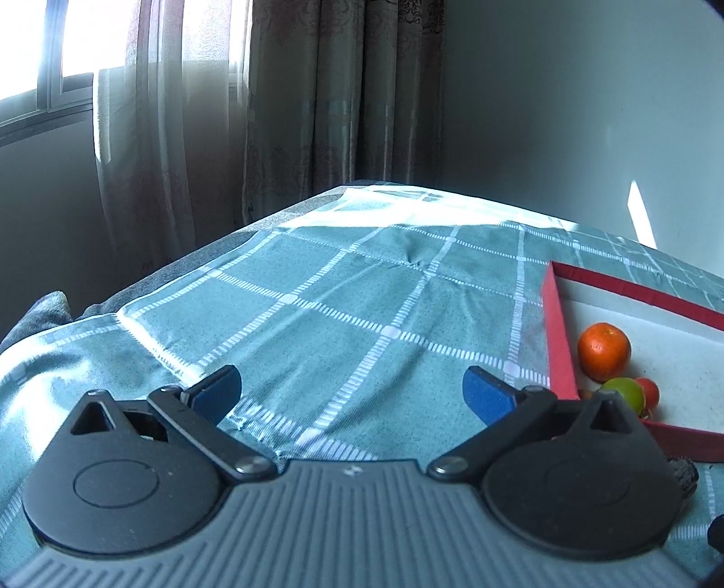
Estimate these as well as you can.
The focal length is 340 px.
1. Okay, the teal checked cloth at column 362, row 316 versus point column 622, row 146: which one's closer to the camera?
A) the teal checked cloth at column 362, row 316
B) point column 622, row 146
A
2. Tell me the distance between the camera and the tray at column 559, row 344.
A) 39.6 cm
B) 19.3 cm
B
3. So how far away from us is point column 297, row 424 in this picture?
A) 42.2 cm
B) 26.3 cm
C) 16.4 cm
C
